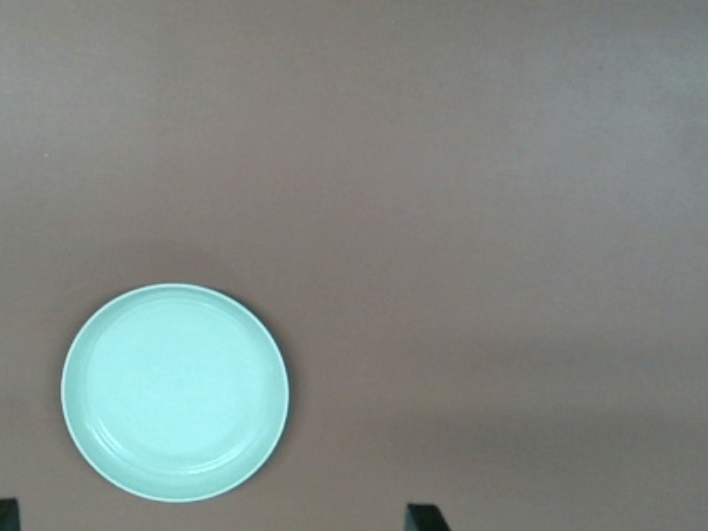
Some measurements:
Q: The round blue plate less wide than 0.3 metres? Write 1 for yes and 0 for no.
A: 1
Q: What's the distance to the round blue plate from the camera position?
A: 0.591 metres.
